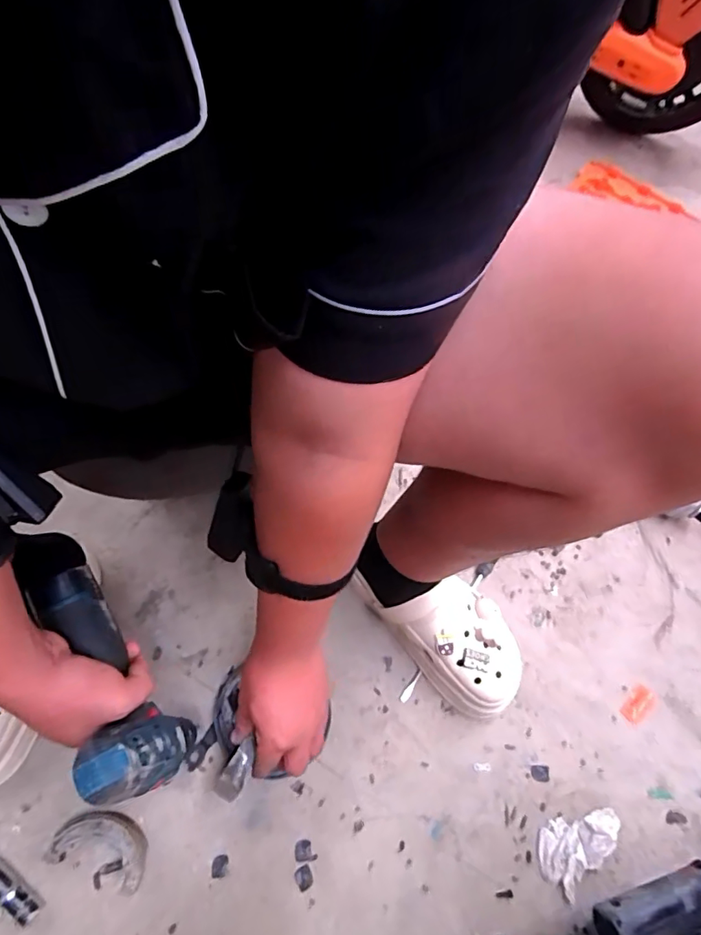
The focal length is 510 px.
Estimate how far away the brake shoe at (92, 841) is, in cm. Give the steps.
Edge pixels: (45, 852), (147, 852)
Real span across the view ≈ 10.4 cm
Span in the image = 147 − 45 = 102 px
Distance from the camera = focal length × real span / span in the image = 510 × 10.4 / 102 = 52.0 cm
